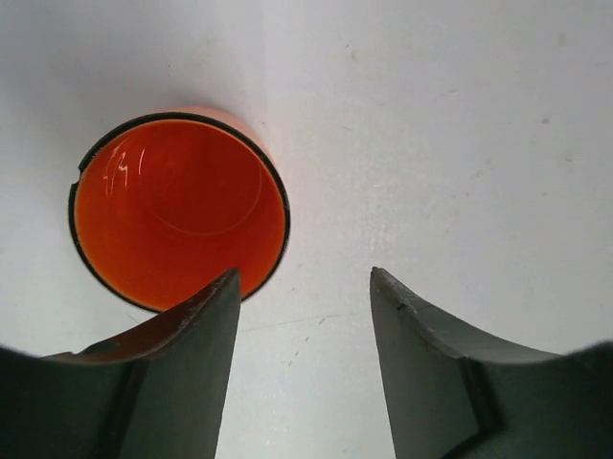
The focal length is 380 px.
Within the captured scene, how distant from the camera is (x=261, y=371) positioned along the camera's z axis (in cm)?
29.8

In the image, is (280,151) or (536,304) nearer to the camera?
(280,151)

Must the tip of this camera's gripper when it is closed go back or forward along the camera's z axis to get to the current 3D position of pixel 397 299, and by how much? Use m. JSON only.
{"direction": "back", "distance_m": 0.042}

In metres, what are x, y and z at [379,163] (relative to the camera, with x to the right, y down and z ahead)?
(0.046, -0.046, 0.247)

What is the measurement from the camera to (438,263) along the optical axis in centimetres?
28.7

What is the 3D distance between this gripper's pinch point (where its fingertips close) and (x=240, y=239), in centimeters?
8.4

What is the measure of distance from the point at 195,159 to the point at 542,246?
0.891 feet

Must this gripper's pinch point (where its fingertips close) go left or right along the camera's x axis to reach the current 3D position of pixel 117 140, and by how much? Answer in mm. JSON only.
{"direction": "left", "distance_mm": 71}

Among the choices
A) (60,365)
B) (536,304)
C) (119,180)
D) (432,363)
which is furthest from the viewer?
(536,304)

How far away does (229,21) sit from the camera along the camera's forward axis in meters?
0.201

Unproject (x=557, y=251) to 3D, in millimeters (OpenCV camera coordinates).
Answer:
(203, 16, 303)

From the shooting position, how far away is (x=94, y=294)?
0.248 meters

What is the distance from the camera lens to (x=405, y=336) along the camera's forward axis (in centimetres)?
9.6

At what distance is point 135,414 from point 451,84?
245mm

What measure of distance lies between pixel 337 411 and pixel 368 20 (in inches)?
11.99

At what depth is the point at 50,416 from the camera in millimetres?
46

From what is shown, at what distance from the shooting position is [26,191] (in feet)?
0.709

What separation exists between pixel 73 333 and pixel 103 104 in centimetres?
15.7

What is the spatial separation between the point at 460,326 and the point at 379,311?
4.2 cm

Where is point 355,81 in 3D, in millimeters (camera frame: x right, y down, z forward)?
(28, -91, 225)

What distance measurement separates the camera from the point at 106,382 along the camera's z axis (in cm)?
5.2

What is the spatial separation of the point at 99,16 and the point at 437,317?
0.216 meters

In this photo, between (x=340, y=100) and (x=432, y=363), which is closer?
(x=432, y=363)

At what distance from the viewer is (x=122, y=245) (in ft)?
0.579

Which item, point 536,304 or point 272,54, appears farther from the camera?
point 536,304

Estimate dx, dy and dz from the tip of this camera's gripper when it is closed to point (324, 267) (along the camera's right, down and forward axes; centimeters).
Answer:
(1.2, 0.7, 12.1)

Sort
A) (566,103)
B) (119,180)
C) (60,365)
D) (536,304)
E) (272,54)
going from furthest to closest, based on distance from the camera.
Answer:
(536,304) → (566,103) → (272,54) → (119,180) → (60,365)
